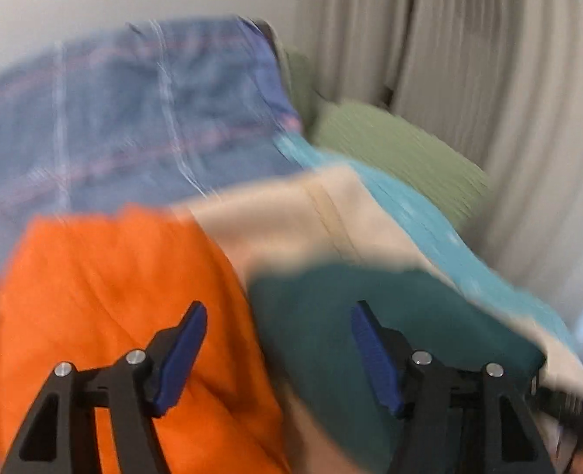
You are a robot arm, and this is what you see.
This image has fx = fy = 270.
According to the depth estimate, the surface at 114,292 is 148 millimetres from the camera.
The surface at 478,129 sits 622 millimetres from the camera.
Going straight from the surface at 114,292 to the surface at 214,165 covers 515 millimetres.
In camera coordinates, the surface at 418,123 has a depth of 760 millimetres.
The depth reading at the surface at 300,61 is 931 millimetres.
